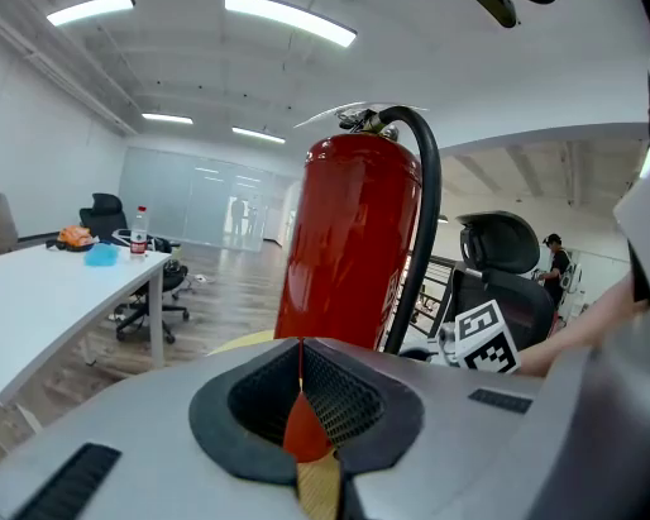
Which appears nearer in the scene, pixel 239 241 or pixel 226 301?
pixel 226 301

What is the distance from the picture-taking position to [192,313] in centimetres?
160.6

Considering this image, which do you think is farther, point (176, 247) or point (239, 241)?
point (239, 241)

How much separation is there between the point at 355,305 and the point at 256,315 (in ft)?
6.66

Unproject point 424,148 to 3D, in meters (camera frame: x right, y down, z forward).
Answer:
(0.077, -0.082, 0.125)

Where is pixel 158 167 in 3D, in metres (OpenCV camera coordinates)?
(-4.332, -2.406, 3.568)

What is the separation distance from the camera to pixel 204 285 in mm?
2270

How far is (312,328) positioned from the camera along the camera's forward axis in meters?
0.18

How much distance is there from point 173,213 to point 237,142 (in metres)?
2.66

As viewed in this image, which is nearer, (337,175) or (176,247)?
(337,175)

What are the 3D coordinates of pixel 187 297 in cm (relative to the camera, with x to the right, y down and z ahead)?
(-153.1, 45.8, 182.3)

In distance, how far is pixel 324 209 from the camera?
0.553ft

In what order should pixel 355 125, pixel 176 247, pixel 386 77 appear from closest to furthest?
1. pixel 355 125
2. pixel 176 247
3. pixel 386 77

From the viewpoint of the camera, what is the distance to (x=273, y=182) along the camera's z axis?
522.8cm

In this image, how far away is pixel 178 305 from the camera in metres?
1.62

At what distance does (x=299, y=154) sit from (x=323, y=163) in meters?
5.90

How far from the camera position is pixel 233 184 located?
4.64m

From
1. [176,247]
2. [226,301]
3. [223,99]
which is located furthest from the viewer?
[223,99]

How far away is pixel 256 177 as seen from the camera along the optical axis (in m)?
4.91

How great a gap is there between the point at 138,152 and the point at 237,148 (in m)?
2.81

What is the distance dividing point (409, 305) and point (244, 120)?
5.76 metres

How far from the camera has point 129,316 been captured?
39.02 inches

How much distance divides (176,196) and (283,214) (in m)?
3.20
